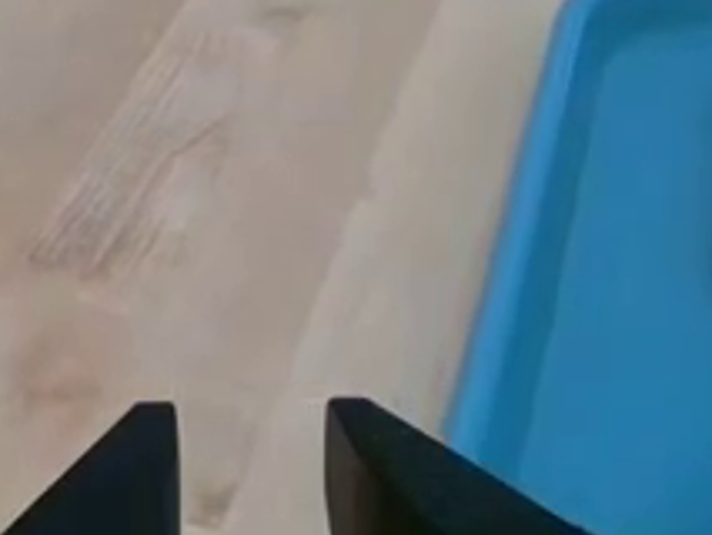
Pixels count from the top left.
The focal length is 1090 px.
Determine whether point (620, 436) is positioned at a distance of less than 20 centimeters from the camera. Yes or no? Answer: No
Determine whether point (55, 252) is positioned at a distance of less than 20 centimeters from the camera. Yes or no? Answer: No
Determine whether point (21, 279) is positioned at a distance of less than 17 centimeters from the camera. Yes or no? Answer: No
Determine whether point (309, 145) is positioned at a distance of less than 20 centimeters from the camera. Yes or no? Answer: No
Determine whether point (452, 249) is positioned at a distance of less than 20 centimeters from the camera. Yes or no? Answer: No
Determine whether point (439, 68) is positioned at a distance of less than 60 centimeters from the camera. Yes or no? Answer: Yes
